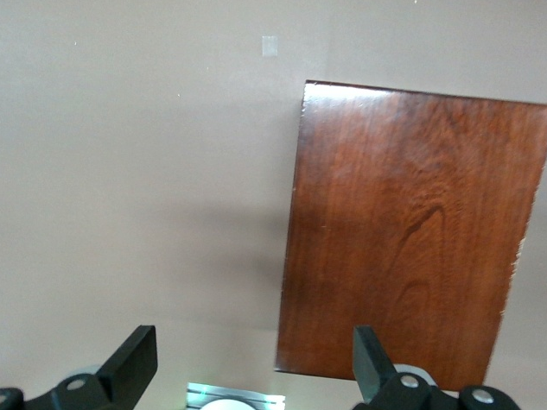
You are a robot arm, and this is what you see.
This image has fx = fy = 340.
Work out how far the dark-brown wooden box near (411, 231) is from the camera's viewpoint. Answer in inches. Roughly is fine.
About 14 in
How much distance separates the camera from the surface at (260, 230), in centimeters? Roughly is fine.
About 59 cm
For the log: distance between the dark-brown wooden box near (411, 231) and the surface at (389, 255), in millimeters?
About 36 mm
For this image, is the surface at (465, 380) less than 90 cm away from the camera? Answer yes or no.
Yes
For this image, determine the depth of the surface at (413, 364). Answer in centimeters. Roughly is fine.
About 40 cm
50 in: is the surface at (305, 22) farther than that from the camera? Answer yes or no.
No
